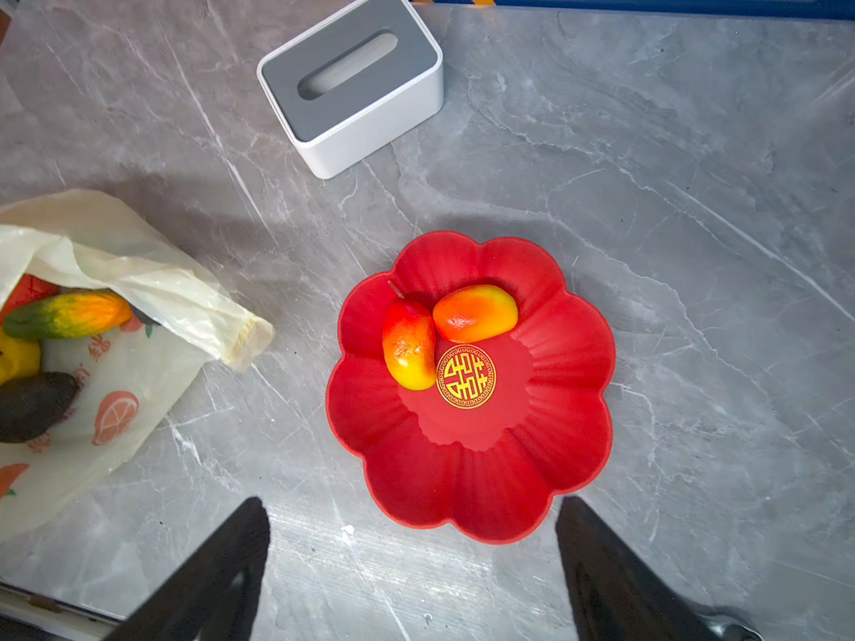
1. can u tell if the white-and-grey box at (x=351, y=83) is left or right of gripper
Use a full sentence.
In this image, the white-and-grey box sits on the gripper's left.
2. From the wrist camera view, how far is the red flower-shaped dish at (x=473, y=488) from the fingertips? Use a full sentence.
From the end effector fingertips to the red flower-shaped dish it is 25.2 cm.
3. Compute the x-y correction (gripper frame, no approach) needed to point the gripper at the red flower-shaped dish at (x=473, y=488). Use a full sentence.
The gripper should go 5.2 cm to the right and 19.0 cm down.
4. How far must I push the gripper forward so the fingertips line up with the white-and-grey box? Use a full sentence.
To be level with the white-and-grey box, the gripper must still advance 37.6 cm.
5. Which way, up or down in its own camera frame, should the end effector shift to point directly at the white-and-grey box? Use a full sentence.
From the wrist cam's viewpoint, getting the tool on the white-and-grey box means going up.
